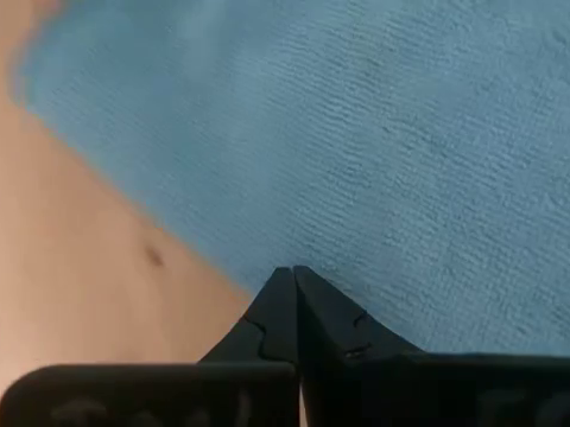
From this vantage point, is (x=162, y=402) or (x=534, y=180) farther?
(x=534, y=180)

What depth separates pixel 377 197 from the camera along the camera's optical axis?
114mm

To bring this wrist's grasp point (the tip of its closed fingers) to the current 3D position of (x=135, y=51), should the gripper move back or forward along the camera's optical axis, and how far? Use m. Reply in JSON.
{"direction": "forward", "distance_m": 0.028}

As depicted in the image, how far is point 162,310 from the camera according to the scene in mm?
119

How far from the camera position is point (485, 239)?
0.354 ft

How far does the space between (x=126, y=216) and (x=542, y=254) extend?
0.402 feet

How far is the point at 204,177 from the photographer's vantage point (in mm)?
125

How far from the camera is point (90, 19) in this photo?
0.144 m

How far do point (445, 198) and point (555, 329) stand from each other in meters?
0.041

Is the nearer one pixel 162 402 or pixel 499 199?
pixel 162 402

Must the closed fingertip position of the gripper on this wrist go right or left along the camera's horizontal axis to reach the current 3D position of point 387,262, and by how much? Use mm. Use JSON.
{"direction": "right", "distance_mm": 28}

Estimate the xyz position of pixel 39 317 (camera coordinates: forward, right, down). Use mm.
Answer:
(125, -85, 36)

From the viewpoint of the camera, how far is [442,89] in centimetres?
11.8

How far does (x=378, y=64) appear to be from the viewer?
0.123 meters

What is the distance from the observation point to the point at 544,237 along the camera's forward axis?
0.106 meters

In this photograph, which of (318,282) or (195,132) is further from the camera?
(195,132)

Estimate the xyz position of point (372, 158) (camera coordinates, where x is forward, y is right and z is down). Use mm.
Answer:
(117, 25, -16)

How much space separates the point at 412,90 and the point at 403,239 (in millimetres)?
45

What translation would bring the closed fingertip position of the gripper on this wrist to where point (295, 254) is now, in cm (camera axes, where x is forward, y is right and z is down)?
(0.6, 0.3, -0.7)

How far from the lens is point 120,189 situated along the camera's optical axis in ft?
0.423

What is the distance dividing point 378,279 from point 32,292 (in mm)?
117

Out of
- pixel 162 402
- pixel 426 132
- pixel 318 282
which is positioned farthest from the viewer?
pixel 426 132

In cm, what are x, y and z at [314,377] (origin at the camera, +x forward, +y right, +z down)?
(7.9, 0.6, 3.3)

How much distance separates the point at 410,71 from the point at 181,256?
92 millimetres

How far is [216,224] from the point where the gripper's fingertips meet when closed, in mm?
29

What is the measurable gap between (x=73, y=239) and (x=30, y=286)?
23mm

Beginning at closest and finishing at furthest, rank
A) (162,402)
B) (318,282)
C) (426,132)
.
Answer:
(162,402)
(318,282)
(426,132)
